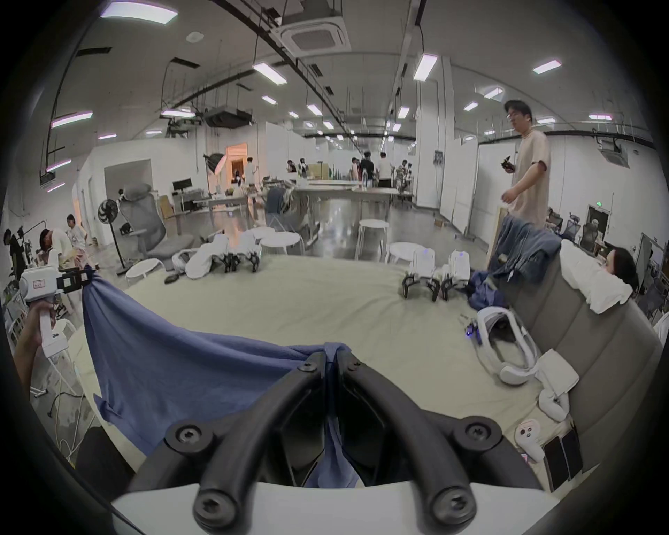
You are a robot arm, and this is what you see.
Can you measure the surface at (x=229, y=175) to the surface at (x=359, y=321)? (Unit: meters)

7.82

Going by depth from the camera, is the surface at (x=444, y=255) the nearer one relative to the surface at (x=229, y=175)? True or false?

True

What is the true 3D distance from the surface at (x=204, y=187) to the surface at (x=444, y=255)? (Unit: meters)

8.01

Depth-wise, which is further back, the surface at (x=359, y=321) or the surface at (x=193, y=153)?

surface at (x=193, y=153)

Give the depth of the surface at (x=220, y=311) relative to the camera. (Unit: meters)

0.66

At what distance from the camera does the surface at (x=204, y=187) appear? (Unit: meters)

6.13

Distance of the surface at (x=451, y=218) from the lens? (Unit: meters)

3.88

